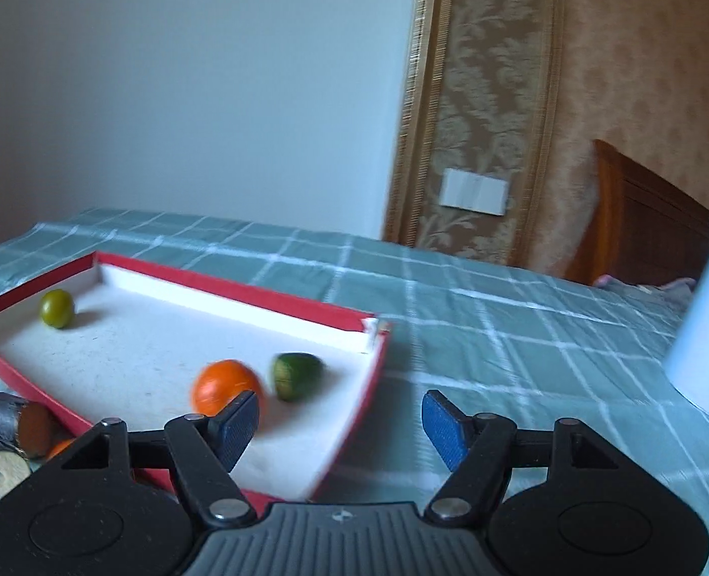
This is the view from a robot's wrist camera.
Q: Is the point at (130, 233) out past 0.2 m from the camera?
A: yes
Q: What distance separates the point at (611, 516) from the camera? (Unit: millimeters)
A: 45 mm
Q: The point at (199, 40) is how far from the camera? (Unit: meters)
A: 0.681 m
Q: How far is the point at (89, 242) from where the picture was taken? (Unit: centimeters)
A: 46.5 cm
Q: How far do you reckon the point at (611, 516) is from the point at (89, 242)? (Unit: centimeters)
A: 61.9 cm
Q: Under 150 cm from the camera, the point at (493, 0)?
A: yes
